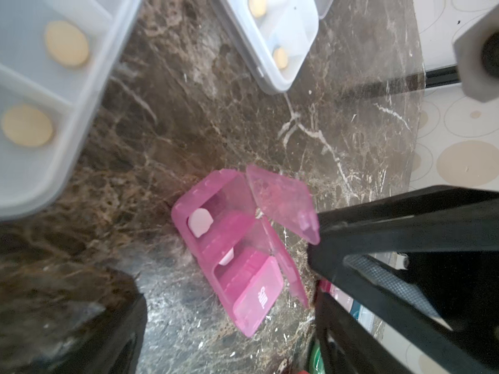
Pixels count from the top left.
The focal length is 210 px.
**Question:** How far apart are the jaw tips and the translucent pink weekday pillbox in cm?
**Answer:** 2.2 cm

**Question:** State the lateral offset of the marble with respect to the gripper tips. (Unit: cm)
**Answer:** Left 6.8 cm

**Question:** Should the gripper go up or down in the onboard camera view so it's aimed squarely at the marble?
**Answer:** Up

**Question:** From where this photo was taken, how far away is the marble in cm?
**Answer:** 7.2 cm

